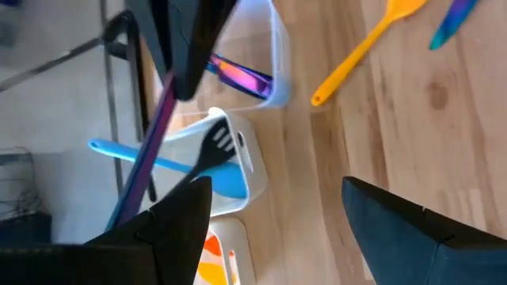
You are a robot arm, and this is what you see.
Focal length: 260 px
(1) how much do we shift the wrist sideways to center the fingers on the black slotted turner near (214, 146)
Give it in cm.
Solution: I'd say 7.3 cm to the left.
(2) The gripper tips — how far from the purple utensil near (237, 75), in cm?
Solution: About 27.7 cm from the purple utensil near (237, 75).
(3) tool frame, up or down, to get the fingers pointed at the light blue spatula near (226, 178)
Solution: It's down in the gripper's frame.
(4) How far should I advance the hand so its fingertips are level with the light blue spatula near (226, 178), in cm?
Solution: 25.5 cm in the pointing direction.
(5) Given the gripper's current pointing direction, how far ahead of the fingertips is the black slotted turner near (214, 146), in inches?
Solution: About 10.6 in along the axis.
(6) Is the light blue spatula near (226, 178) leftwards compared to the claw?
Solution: yes
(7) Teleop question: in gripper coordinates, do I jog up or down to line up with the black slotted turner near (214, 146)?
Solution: Shift down.
